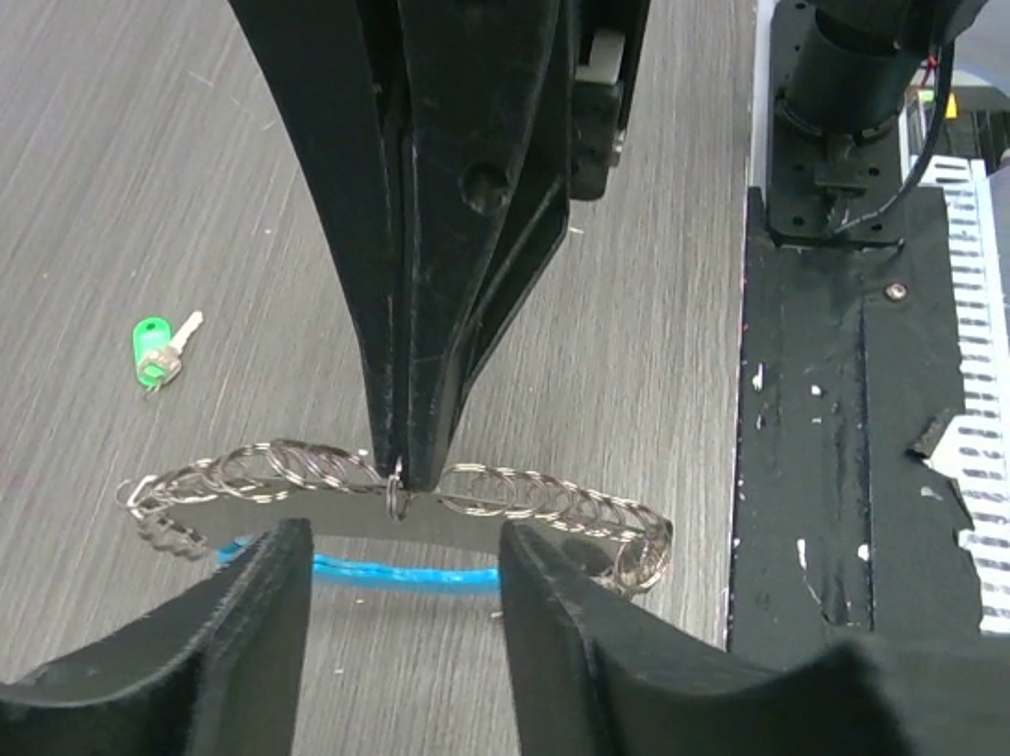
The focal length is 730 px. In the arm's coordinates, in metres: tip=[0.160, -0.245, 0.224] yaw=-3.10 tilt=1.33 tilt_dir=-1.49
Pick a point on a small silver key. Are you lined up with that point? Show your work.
Small silver key: pixel (165, 359)
Spot straight below the gripper: (482, 681)
Gap right in the picture: about -0.177 m
Gap up in the picture: about 0.186 m
Picture right, in the arm's axes = (cos(yaw), sin(yaw)) = (cos(-3.10), sin(-3.10)) = (-0.999, -0.042)
Picture up, in the arm's axes = (-sin(yaw), cos(yaw)) = (0.042, -0.999)
Move = gap right * picture right + gap up * picture up = -0.177 * (-0.999, -0.042) + 0.186 * (0.042, -0.999) = (0.185, -0.178) m
Target = tip + move = (0.160, -0.245) + (0.185, -0.178) = (0.345, -0.423) m
Distance to move = sqrt(0.185^2 + (-0.178)^2) = 0.257 m
Lined up (within 0.02 m)? 0.257 >= 0.02, so no
